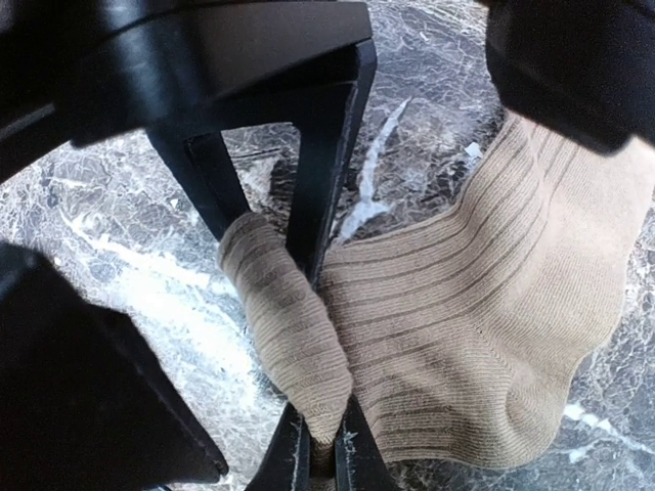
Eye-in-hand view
The camera sees the spot at [197, 299] at a depth of 5 in.
In the real scene, the spot at [352, 278] and the spot at [269, 173] are separated by 2 in, point to point.
The 3D distance between the spot at [553, 239] and the spot at [175, 168] comes to 5 in.
Judging by eye, the spot at [269, 173] is 5 in from the camera.
Between the spot at [198, 226] and the spot at [351, 261], the distance is 2 in.
Along the camera's viewing axis, the spot at [198, 226] is 5 in out.
